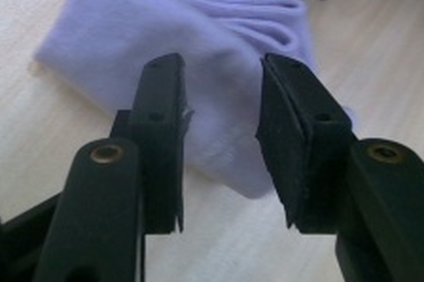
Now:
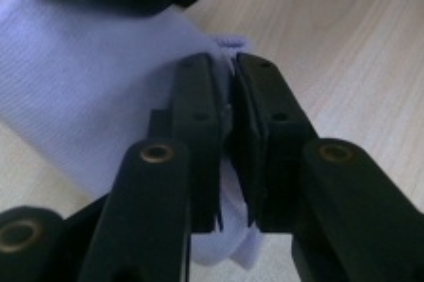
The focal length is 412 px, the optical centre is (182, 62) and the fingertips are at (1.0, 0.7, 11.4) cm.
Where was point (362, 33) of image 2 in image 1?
[380, 22]
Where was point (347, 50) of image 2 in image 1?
[366, 35]
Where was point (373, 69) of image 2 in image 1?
[386, 53]
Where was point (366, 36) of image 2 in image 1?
[382, 25]
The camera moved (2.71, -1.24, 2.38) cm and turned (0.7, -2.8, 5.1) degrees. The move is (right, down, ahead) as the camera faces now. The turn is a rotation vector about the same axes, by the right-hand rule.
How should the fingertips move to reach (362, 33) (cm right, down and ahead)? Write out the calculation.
Same point in image 1: (380, 22)
Lens distortion: small
With the camera's turn undone = (380, 22) rotated by (-0.7, 2.8, -5.1) degrees = (401, 7)
Shift in x = 401 − 362 = 39 px
Pixels from centre = 401 − 182 = 219 px
Depth = (focal length × move right − pixels from centre × move ahead) ÷ shift = (412 × 2.71 − 219 × 2.38) ÷ 39 = (1116.52 − 521.22) ÷ 39 = 595.3 ÷ 39 = 15.3 cm
Right of the camera = (x − centre x) × depth ÷ focal length = (362 − 182) × 15.3 ÷ 412 = 6.7 cm
Down from the camera = (y − centre y) × depth ÷ focal length = (33 − 62) × 15.3 ÷ 412 = -1.1 cm
Offset = (right, down, depth) − fingertips = (6.7, -1.1, 15.3) − (1.0, 0.7, 11.4) = (5.7, -1.8, 3.9) cm
Between the fingers? no
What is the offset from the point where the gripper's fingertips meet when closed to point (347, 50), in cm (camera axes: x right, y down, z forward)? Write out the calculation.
Same point in image 1: (366, 35)
Lens distortion: small
With the camera's turn undone = (366, 35) rotated by (-0.7, 2.8, -5.1) degrees = (387, 22)
Shift in x = 387 − 347 = 40 px
Pixels from centre = 387 − 182 = 205 px
Depth = (focal length × move right − pixels from centre × move ahead) ÷ shift = (412 × 2.71 − 205 × 2.38) ÷ 40 = (1116.52 − 487.9) ÷ 40 = 628.62 ÷ 40 = 15.7 cm
Right of the camera = (x − centre x) × depth ÷ focal length = (347 − 182) × 15.7 ÷ 412 = 6.3 cm
Down from the camera = (y − centre y) × depth ÷ focal length = (50 − 62) × 15.7 ÷ 412 = -0.5 cm
Offset = (right, down, depth) − fingertips = (6.3, -0.5, 15.7) − (1.0, 0.7, 11.4) = (5.3, -1.2, 4.3) cm
Between the fingers? no
